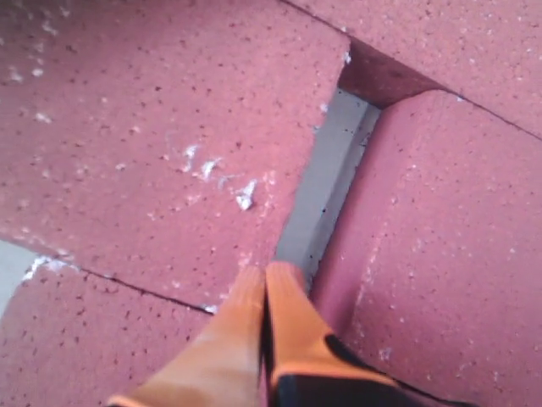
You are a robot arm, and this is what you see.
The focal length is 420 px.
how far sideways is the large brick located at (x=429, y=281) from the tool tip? Right: 0.065 meters
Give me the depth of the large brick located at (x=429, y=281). 0.168 meters
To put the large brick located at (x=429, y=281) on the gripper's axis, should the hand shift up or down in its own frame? Down
